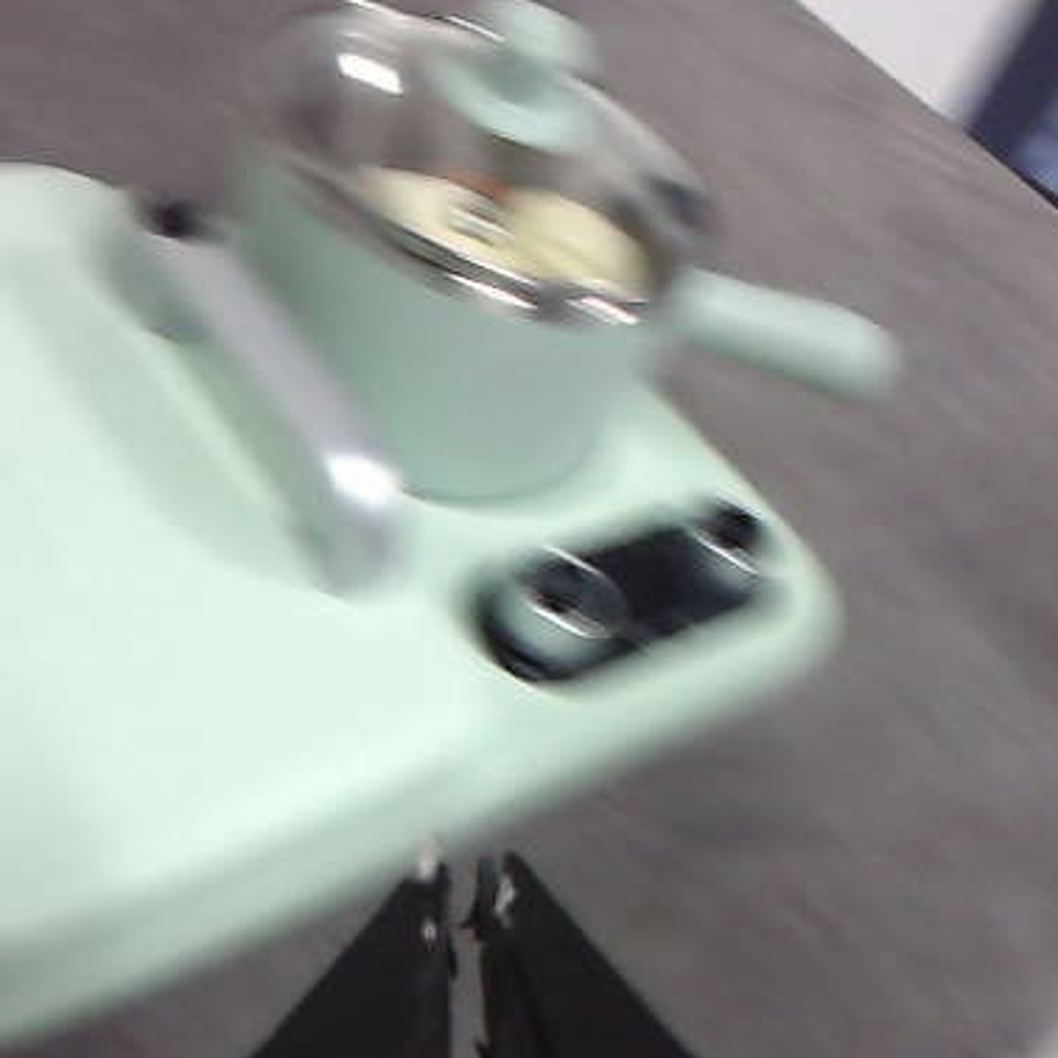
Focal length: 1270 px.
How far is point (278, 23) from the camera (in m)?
0.731
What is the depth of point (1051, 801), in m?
0.520
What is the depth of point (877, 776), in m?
0.497
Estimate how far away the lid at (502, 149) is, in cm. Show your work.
Physical size ≈ 15.6 cm
Opposite edges: (293, 20), (683, 261)
Size in the image = √((683 - 293)² + (261 - 20)²) = 458 px
Depth = focal length × physical size / size in the image = 1270 × 15.6 / 458 = 43.3 cm
